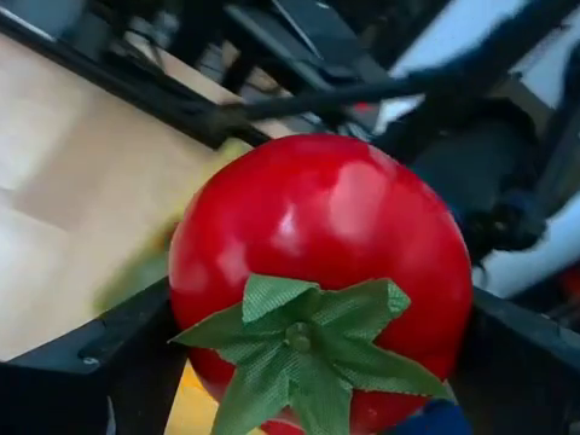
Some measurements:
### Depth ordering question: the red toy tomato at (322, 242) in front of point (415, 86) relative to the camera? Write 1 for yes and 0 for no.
1

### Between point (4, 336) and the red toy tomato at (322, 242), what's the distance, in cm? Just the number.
22.5

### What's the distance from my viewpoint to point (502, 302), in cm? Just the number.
8.6

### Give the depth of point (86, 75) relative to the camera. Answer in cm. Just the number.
39.9

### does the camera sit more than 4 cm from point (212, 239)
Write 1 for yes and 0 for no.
1

